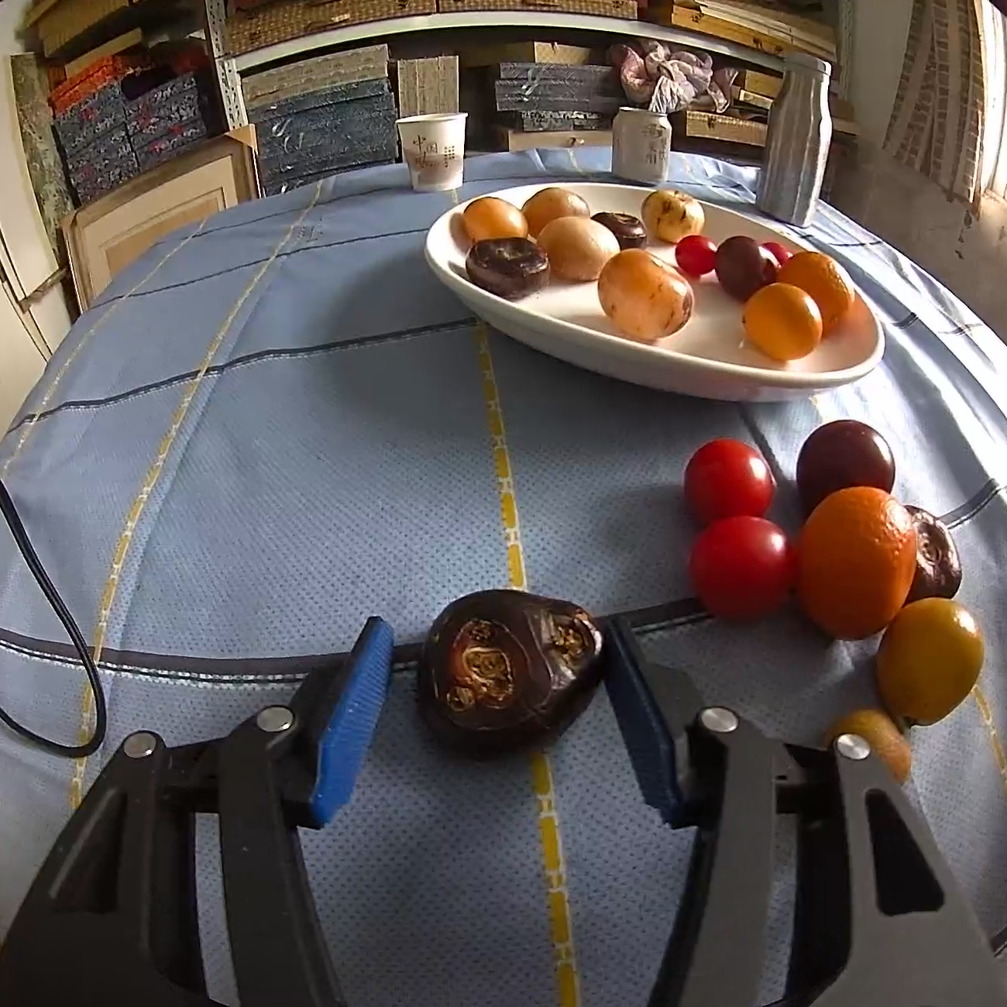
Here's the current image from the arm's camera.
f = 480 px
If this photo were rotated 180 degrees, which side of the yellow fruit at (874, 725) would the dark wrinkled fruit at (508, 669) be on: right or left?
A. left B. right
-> B
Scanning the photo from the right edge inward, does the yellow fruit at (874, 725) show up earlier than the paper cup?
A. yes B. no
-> A
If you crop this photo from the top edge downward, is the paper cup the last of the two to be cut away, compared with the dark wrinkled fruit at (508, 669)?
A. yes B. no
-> B
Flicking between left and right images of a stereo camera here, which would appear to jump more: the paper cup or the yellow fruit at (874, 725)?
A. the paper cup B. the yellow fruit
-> B
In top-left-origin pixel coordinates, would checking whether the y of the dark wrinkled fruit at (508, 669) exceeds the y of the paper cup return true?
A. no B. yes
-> B
